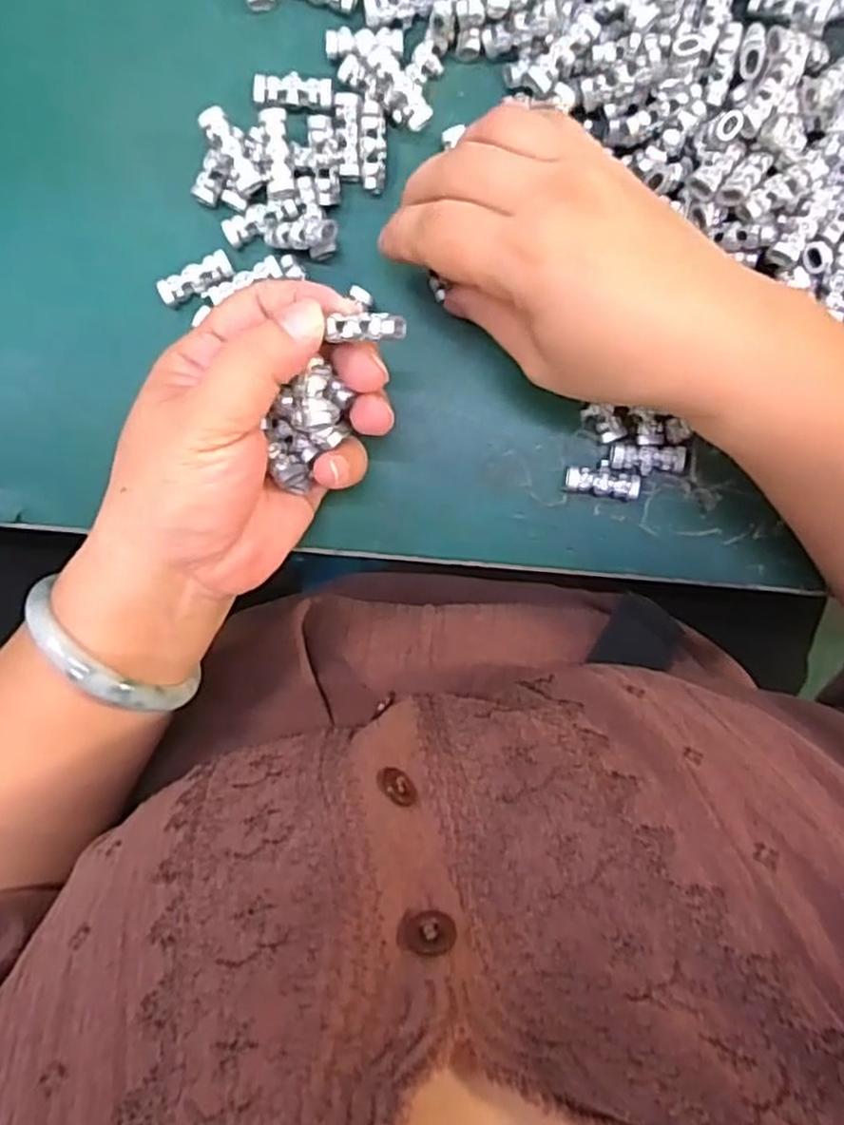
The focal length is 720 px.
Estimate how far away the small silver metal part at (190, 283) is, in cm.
28.3
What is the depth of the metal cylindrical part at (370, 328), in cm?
22.7
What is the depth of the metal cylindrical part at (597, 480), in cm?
29.7
